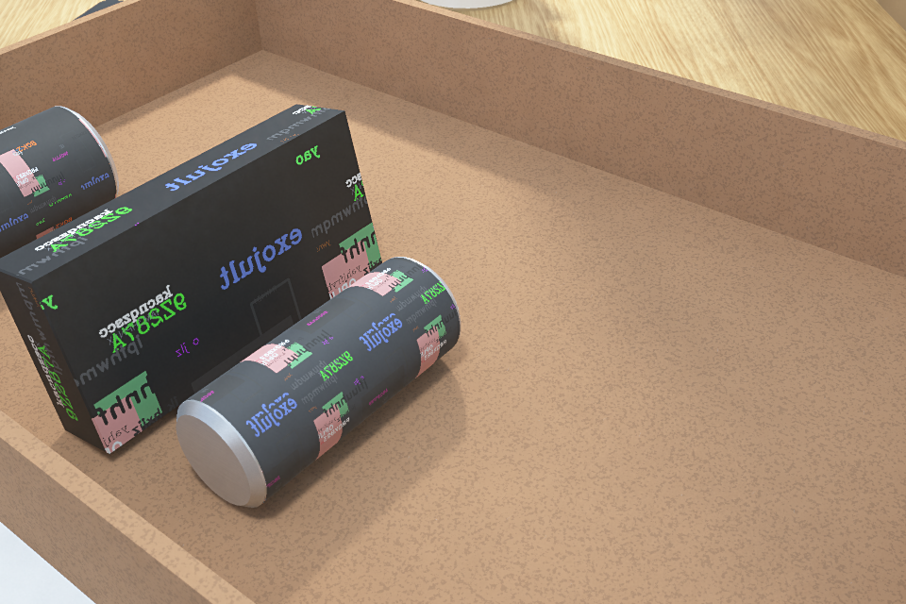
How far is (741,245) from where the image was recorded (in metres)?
0.583

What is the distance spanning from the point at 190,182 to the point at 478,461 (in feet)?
0.597

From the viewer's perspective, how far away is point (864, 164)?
53.7 cm

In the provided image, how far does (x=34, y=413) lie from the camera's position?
0.492m

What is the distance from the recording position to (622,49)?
805mm

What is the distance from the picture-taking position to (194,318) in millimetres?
480

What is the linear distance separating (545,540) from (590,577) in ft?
0.081

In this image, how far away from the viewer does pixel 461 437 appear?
1.544ft

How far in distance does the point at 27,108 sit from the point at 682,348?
44.4 cm

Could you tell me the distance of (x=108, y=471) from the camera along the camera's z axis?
0.461 m

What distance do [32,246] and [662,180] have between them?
1.175 ft

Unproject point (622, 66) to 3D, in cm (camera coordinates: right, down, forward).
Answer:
(9.8, -13.6, 60.4)

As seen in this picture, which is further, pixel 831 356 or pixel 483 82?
pixel 483 82

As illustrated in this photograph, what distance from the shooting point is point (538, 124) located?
0.667m

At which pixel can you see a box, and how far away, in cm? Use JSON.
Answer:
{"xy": [191, 272], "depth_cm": 47.2}

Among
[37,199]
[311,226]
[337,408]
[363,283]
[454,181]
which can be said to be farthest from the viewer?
[454,181]

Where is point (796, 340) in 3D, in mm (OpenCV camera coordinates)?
(170, 19, 517)

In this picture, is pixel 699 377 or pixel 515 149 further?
pixel 515 149
